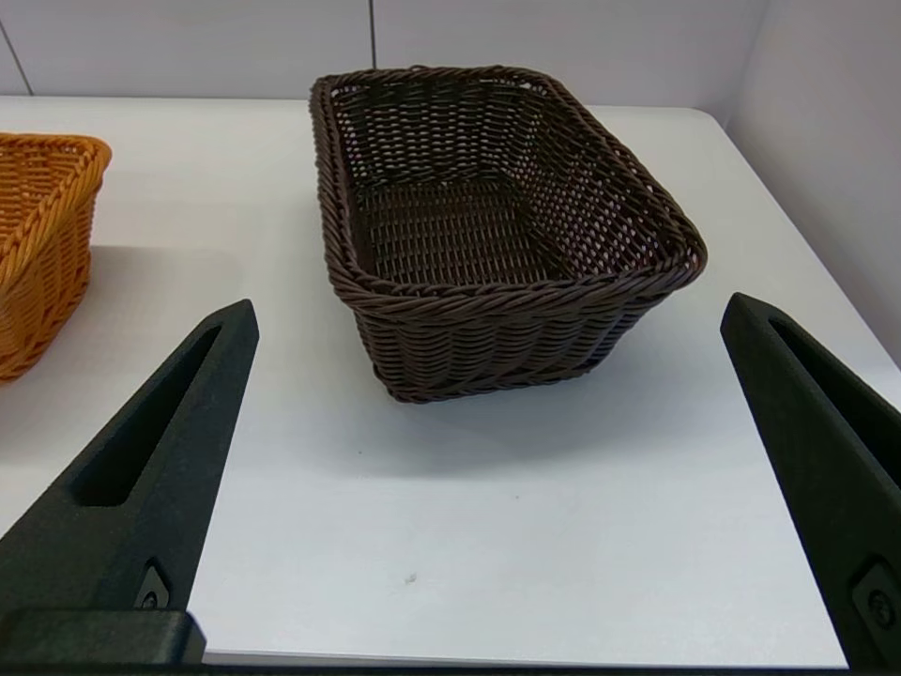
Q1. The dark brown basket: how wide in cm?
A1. ~21.4 cm

